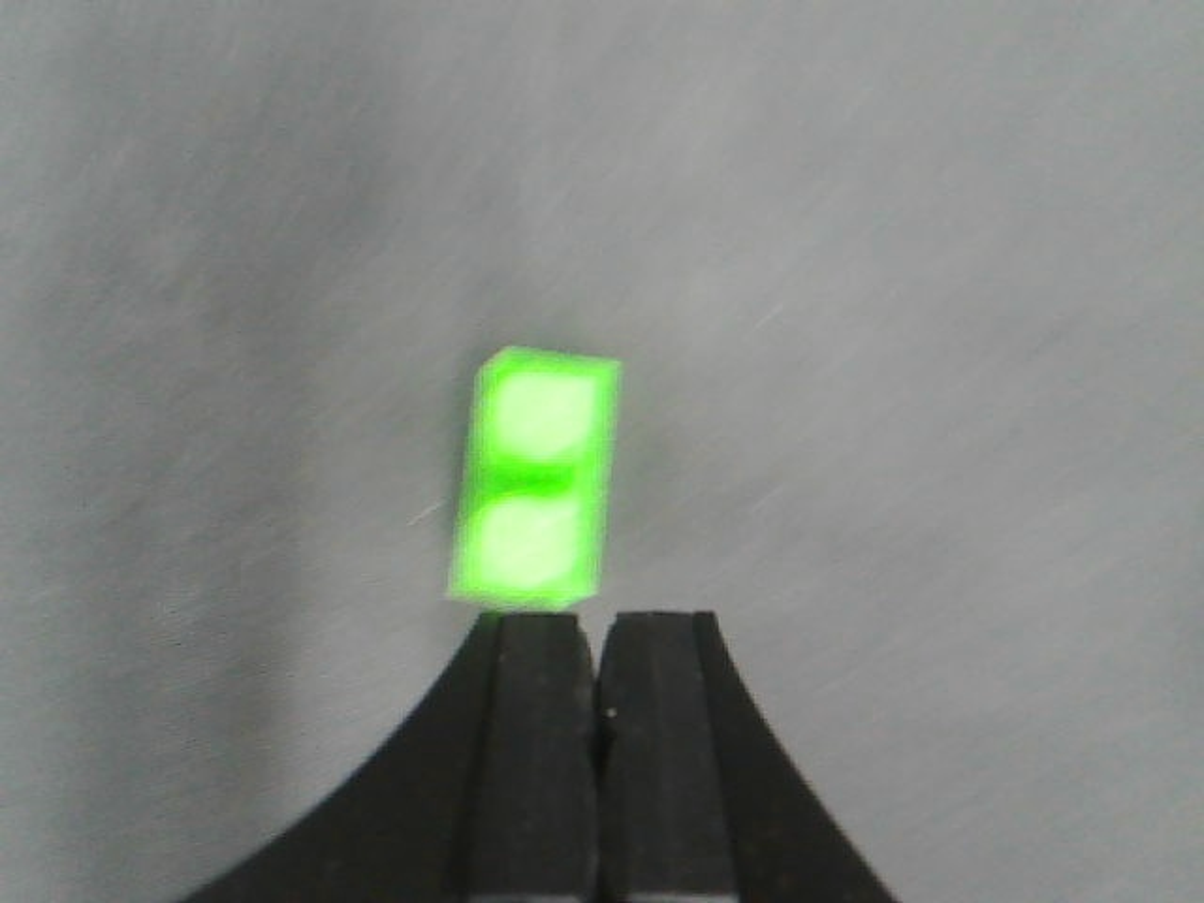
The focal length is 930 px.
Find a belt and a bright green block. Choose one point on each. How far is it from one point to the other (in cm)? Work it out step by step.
Belt: at (941, 283), depth: about 26.9 cm
Bright green block: at (537, 480), depth: about 25.3 cm
Difference across the image: about 12.9 cm
Depth difference = 26.9 - 25.3 = 1.6 cm
Straight-line distance = sqrt(difference across the image^2 + depth difference^2) = sqrt(12.9^2 + 1.6^2) = 13.0 cm
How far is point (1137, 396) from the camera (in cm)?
26.8
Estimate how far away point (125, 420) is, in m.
0.27
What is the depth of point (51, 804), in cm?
26.4
